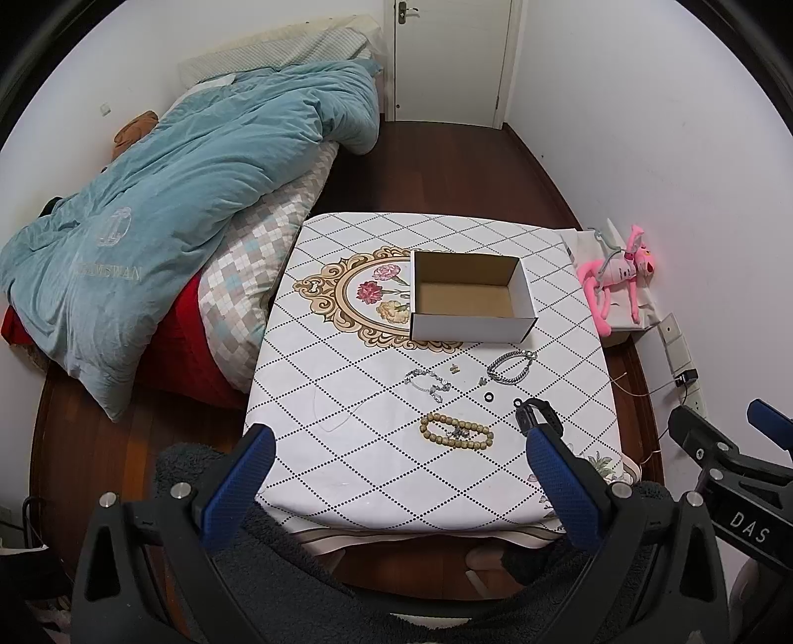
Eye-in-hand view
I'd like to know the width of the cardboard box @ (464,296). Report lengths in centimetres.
~19.3 cm
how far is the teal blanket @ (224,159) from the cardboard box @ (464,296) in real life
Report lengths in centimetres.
~53.1 cm
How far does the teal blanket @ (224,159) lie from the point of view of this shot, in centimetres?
~44.7 cm
